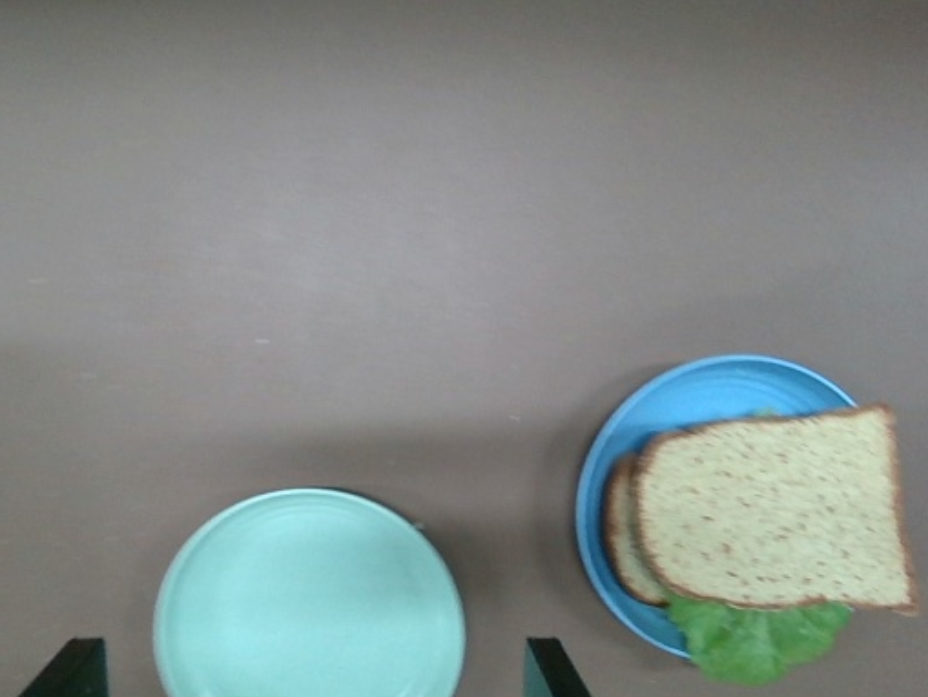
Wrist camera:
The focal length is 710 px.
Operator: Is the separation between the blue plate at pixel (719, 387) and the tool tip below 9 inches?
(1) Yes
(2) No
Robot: (2)
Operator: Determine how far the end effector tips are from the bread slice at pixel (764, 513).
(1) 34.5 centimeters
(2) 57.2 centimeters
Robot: (1)
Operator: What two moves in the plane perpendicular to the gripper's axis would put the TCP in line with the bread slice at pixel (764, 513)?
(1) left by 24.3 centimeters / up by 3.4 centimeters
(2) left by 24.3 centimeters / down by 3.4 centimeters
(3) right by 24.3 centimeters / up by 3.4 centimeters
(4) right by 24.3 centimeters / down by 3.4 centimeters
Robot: (4)
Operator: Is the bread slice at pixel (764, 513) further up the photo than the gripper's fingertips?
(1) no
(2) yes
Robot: (2)
